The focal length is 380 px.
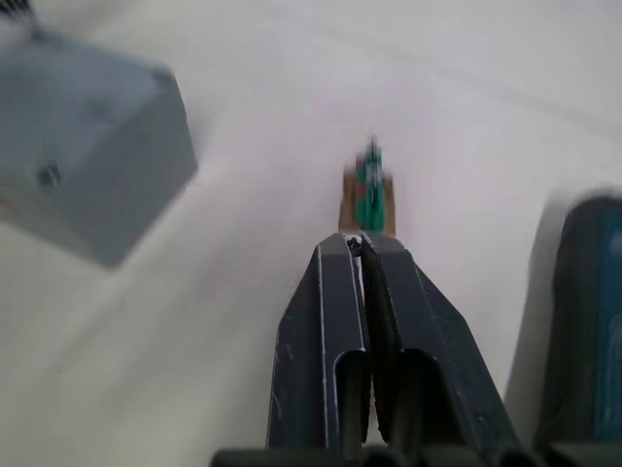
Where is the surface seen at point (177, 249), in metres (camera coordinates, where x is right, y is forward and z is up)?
(-0.060, 0.167, -0.008)

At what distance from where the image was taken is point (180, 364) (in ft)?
0.45

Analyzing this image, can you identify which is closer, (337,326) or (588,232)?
(337,326)

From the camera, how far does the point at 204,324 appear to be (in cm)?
14.7

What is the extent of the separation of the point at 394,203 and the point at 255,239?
6.6 cm

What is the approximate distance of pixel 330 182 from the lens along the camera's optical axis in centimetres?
19.0

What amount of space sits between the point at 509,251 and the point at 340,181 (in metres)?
0.09

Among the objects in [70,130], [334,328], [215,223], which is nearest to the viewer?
[334,328]

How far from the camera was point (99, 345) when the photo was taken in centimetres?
14.0

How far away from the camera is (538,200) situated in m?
0.19

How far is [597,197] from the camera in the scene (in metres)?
0.17

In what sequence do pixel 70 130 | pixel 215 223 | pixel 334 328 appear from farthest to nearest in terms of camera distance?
pixel 215 223 → pixel 70 130 → pixel 334 328

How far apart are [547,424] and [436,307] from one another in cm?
9.2

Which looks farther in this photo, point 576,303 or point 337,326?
point 576,303

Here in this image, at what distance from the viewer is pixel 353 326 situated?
0.06 meters

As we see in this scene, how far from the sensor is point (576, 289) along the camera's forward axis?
5.57 inches

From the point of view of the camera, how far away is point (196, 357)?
0.14 m

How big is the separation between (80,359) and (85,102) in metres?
0.10

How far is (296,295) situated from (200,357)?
84 mm

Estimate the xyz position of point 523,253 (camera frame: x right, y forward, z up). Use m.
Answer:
(0.097, 0.174, -0.010)

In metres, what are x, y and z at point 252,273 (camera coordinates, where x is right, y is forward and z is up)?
(-0.026, 0.161, -0.018)

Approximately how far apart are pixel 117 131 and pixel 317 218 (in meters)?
0.09
